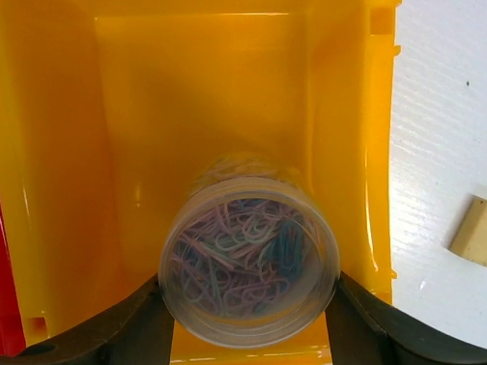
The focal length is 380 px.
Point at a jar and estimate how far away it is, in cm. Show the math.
Location: (248, 259)
Endpoints: (222, 346), (278, 180)
Size in the image = sqrt((278 - 222)^2 + (346 - 180)^2) = 175 px
True size: about 5.6 cm
Depth = focal length * true size / size in the image = 380 * 5.6 / 175 = 12.2 cm
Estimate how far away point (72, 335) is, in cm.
8.3
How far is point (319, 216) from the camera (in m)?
0.119
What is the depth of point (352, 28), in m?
0.137
